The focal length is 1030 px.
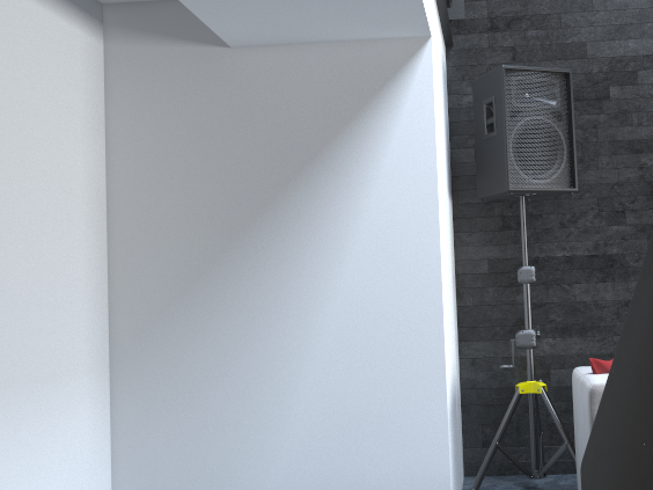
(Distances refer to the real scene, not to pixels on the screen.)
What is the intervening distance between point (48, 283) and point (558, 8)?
3517 millimetres

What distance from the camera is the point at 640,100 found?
5.96 meters

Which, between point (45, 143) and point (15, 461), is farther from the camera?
point (45, 143)

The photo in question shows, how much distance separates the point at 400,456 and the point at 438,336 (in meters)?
0.55

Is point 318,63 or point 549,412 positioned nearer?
point 318,63

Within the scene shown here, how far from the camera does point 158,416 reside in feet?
15.4

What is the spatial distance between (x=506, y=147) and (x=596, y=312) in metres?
1.25

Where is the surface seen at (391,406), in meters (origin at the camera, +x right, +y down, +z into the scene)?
(0.29, 0.71, 4.52)

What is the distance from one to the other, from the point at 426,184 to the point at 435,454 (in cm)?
118

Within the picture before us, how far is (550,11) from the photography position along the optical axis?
6.07 meters

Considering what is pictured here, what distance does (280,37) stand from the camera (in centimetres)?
453

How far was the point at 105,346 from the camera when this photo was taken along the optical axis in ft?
15.4

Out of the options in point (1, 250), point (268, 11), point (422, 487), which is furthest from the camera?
point (422, 487)

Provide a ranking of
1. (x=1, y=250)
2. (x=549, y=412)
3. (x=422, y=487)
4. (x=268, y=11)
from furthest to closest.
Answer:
(x=549, y=412) > (x=422, y=487) > (x=268, y=11) > (x=1, y=250)

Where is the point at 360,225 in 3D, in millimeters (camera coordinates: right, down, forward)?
(153, -88, 4575)

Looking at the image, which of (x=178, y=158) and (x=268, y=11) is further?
(x=178, y=158)

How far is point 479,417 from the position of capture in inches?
238

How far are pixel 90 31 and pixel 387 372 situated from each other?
2014 mm

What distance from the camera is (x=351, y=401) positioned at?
455 centimetres

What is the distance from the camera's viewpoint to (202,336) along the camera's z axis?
15.3ft

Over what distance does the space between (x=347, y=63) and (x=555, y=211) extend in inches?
78.3

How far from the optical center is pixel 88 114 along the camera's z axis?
15.1 ft

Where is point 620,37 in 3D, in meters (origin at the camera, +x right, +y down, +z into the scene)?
(1.75, -1.24, 5.99)
